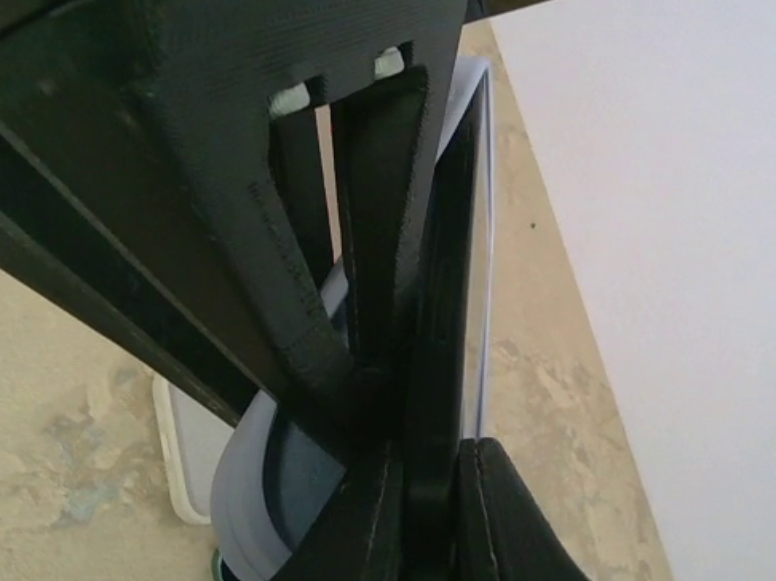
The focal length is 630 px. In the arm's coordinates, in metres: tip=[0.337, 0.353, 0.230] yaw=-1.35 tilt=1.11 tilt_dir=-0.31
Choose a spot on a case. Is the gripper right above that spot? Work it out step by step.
Case: pixel (275, 508)
Where the gripper would land: (23, 507)
Gap right in the image: about -0.019 m, ignoring height (the point only appears right of the landing spot because of the viewpoint)
Gap up in the image: about -0.006 m
Image right, in the arm's axes = (cos(yaw), sin(yaw)) = (cos(-1.35), sin(-1.35)) = (0.219, -0.976)
Image up, in the arm's axes = (-sin(yaw), cos(yaw)) = (0.976, 0.219)
Move = gap right * image right + gap up * image up = -0.019 * (0.219, -0.976) + (-0.006) * (0.976, 0.219) = (-0.010, 0.017) m
Goal = tip + move = (0.337, 0.353) + (-0.010, 0.017) = (0.327, 0.370) m
Distance to move = sqrt((-0.010)^2 + 0.017^2) = 0.01972 m
Lined up (within 0.02 m)? 0.01972 < 0.02, so yes
